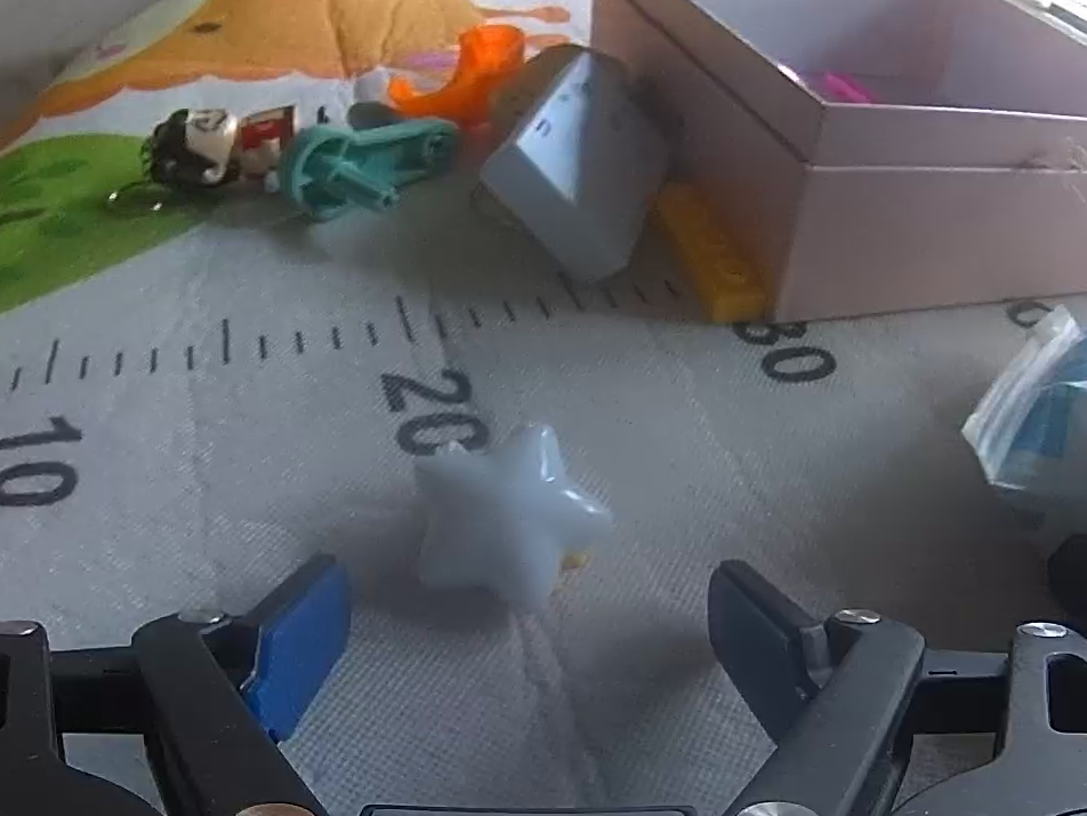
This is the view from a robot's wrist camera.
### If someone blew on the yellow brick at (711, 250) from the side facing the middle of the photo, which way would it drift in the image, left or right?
Right

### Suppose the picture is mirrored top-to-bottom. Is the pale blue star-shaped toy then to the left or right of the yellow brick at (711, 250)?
Left

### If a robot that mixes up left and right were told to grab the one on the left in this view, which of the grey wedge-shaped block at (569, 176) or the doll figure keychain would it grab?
The grey wedge-shaped block

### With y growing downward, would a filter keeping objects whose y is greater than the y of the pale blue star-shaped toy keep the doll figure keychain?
No

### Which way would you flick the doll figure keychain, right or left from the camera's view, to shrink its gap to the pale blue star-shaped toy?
Right

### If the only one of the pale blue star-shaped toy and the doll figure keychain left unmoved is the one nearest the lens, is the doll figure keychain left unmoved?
No

